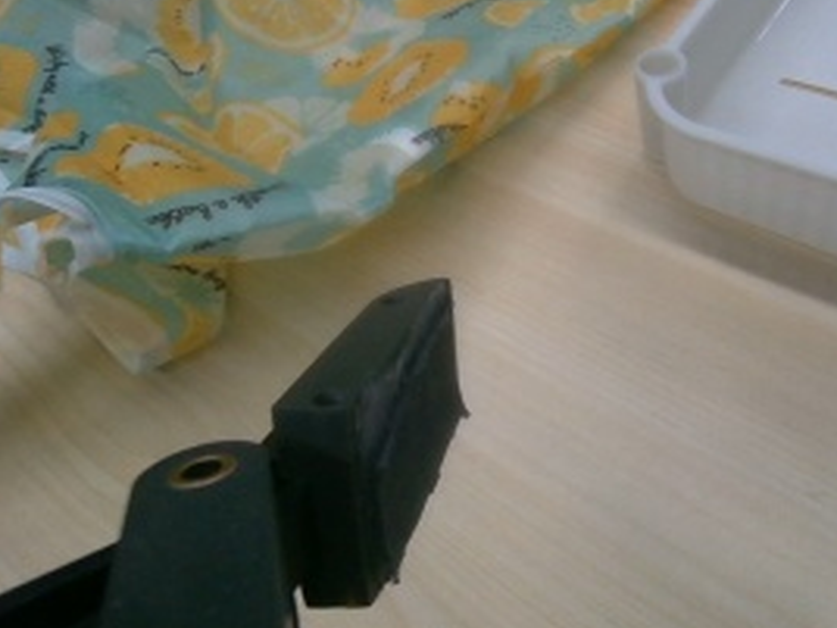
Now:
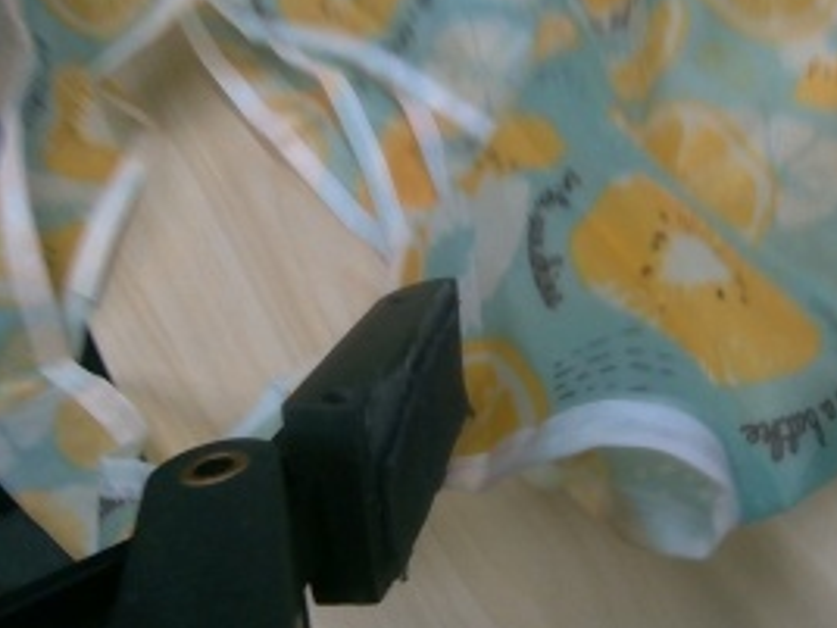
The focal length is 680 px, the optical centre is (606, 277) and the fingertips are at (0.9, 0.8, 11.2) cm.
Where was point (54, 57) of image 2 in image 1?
out of view
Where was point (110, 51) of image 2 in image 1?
out of view
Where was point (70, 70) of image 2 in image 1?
out of view
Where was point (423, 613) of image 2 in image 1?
[60, 491]
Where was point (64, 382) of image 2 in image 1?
out of view
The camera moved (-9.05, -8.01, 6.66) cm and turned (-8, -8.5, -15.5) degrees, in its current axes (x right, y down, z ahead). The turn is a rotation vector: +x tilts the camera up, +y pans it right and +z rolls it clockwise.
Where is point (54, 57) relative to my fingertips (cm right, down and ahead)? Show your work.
Same point in image 1: out of view, so can't triangulate
Estimated depth ≈ 20.9 cm
Right of the camera = (x - centre x) × depth / focal length = (54 - 606) × 20.9 / 680 = -17.0 cm
Down from the camera = (y - centre y) × depth / focal length = (57 - 277) × 20.9 / 680 = -6.8 cm
From the fingertips = (right, down, depth) - fingertips = (-17.0, -6.8, 20.9) - (0.9, 0.8, 11.2) = (-17.9, -7.6, 9.7) cm
Would closing now pinch that exact spot? no
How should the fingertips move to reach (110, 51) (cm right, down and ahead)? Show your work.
Same point in image 1: out of view, so can't triangulate
Estimated depth ≈ 21.0 cm
Right of the camera ≈ -15.5 cm
Down from the camera ≈ -7.1 cm
From the fingertips = (right, down, depth) - fingertips = (-15.5, -7.1, 21.0) - (0.9, 0.8, 11.2) = (-16.4, -7.9, 9.8) cm
Would closing now pinch that exact spot? no
